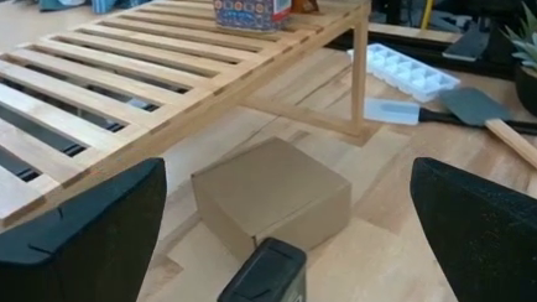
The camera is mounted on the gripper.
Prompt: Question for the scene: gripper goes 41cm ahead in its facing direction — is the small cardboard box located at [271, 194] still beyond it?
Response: no

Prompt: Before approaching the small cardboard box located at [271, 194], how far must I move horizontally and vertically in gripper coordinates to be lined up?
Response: 1.2cm right; 13.6cm down

